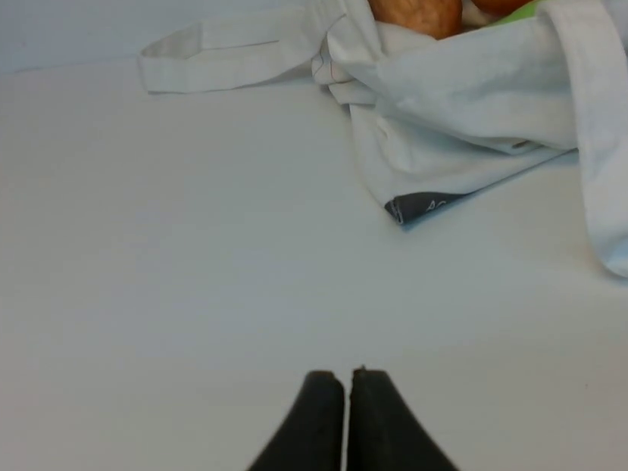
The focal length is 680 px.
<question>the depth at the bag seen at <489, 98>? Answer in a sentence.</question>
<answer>It's roughly 35.5 centimeters from the lens.</answer>
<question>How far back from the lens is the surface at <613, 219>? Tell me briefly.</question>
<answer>Depth: 28.7 centimeters.</answer>
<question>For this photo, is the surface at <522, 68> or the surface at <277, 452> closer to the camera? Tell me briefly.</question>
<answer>Should be the surface at <277, 452>.</answer>
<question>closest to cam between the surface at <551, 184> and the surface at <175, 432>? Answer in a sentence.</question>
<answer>The surface at <175, 432> is in front.</answer>
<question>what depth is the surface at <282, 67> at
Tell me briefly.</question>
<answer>Looks like 48.6 centimeters.</answer>
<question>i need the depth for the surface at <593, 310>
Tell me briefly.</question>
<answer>Close to 29.8 centimeters.</answer>
